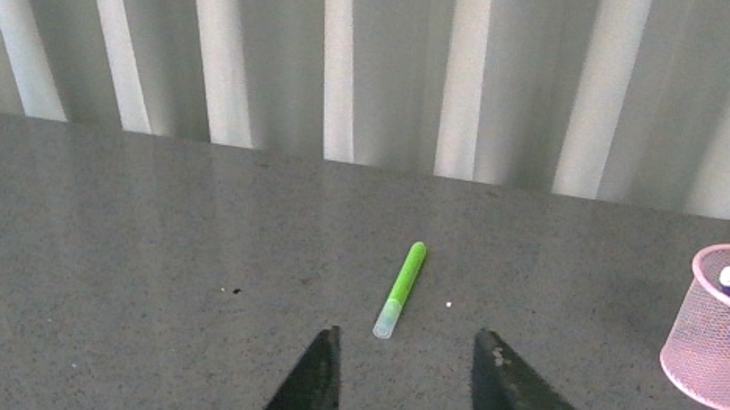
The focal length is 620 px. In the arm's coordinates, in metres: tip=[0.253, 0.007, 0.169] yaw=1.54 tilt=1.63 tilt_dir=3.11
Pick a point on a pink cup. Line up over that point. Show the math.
Pink cup: pixel (729, 353)
Where the gripper would land: below the picture
Error right in the picture: about 0.268 m
Error up in the picture: about 0.262 m
Picture right, in the arm's axes = (cos(yaw), sin(yaw)) = (cos(1.54), sin(1.54)) = (0.031, 1.000)
Picture up, in the arm's axes = (-sin(yaw), cos(yaw)) = (-1.000, 0.031)
Move = error right * picture right + error up * picture up = 0.268 * (0.031, 1.000) + 0.262 * (-1.000, 0.031) = (-0.254, 0.276) m
Target = tip + move = (0.253, 0.007) + (-0.254, 0.276) = (-0.001, 0.283) m
Distance to move = sqrt((-0.254)^2 + 0.276^2) = 0.375 m
Already lined up (within 0.02 m)? 0.375 >= 0.02, so no
